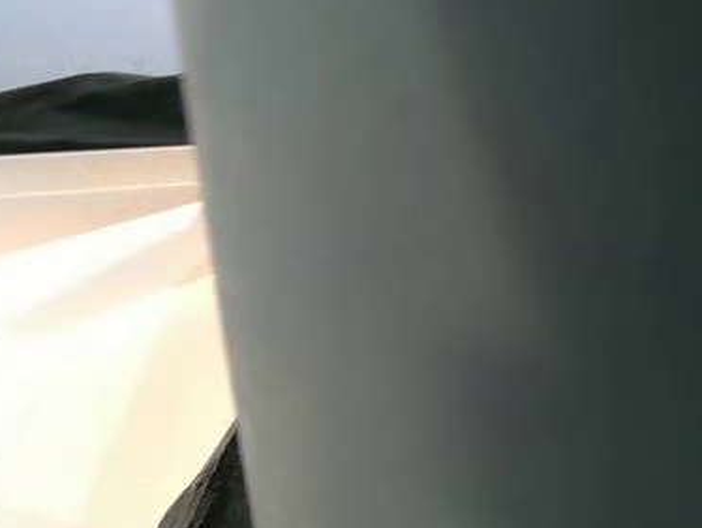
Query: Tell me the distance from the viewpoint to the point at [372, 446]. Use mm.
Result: 63 mm.
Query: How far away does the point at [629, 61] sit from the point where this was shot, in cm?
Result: Around 4.7 cm.
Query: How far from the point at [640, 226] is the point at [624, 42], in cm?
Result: Just about 1.2 cm.
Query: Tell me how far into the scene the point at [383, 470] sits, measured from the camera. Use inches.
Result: It's roughly 2.5 in from the lens.
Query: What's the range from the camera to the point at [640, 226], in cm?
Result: Around 4.9 cm.
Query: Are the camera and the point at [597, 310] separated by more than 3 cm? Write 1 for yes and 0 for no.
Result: 1
